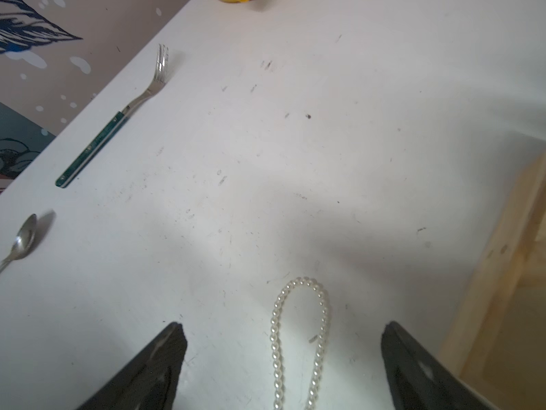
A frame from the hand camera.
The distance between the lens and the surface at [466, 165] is 7 in.
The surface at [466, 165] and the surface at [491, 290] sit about 4 in from each other.
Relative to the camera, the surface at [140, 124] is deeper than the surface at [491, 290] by 7 in.
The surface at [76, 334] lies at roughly 9 in from the camera.
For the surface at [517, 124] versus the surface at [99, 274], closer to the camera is the surface at [517, 124].
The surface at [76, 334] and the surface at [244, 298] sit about 7 in from each other.
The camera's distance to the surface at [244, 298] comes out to 8 in.
